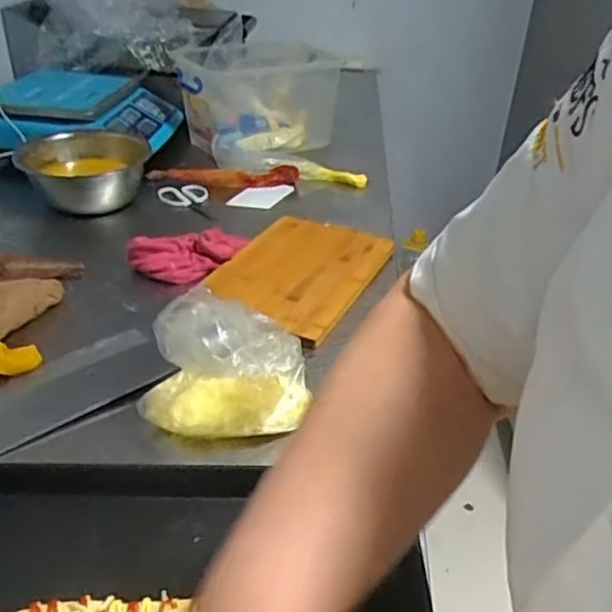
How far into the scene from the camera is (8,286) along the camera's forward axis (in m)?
0.790

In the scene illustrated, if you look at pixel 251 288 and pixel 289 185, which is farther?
pixel 289 185

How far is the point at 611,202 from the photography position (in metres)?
0.208

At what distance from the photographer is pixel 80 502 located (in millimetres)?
574

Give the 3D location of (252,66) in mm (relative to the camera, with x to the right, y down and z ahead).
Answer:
(-104, -473, 1319)

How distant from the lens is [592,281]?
0.210m

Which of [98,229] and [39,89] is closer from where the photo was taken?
[98,229]

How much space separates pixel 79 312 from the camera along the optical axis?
0.839m

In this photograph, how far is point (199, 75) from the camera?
1326 millimetres

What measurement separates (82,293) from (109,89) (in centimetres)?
76.9

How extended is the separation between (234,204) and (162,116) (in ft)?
1.285

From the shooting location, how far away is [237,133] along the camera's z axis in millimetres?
1333

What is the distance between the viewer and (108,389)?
0.688 metres

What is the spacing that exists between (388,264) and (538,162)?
70.0 cm

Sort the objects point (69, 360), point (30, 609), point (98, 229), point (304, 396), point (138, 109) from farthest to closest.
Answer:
point (138, 109) > point (98, 229) > point (69, 360) > point (304, 396) > point (30, 609)

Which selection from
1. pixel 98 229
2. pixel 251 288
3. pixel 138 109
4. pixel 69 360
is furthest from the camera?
pixel 138 109

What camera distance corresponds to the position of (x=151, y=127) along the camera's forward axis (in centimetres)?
143.6

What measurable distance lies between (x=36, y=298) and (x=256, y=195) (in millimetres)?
488

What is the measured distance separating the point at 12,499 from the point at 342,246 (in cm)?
58.3

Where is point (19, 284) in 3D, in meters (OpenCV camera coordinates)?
(-0.345, -0.025, 0.801)

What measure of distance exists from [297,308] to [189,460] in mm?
259

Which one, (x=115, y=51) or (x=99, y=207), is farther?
(x=115, y=51)

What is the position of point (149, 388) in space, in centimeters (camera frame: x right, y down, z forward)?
(-16.6, 8.8, 69.2)
